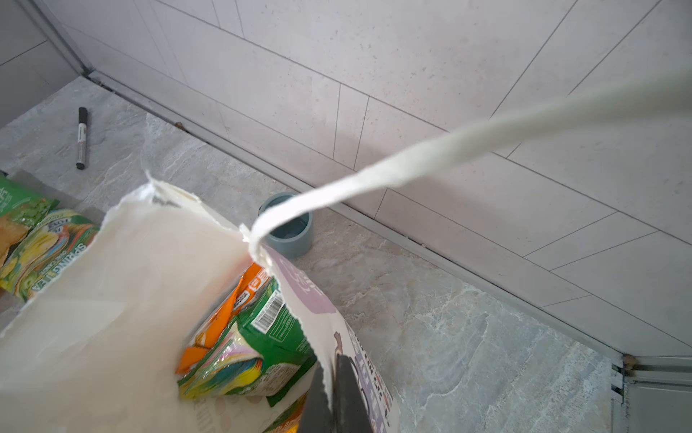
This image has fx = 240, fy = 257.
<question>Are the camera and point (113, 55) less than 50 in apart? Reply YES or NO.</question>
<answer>YES</answer>
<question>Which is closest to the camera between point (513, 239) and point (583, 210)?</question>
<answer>point (583, 210)</answer>
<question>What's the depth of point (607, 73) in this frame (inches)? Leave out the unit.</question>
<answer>6.8</answer>
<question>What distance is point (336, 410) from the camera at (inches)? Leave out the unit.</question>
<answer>2.8</answer>
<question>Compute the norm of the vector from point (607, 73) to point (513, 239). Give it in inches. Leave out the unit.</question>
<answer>8.0</answer>
